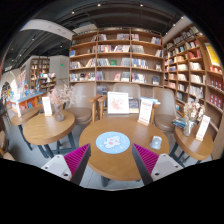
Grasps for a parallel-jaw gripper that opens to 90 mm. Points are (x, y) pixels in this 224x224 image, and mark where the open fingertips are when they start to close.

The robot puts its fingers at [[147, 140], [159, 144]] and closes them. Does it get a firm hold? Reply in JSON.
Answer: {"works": false, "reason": "finger_hits_object"}

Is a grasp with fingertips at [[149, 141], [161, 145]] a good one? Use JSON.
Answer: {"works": true}

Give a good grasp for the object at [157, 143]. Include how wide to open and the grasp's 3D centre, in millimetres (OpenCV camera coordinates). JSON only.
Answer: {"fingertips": [[150, 141], [161, 144]], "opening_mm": 82, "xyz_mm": [274, 196, 471]}

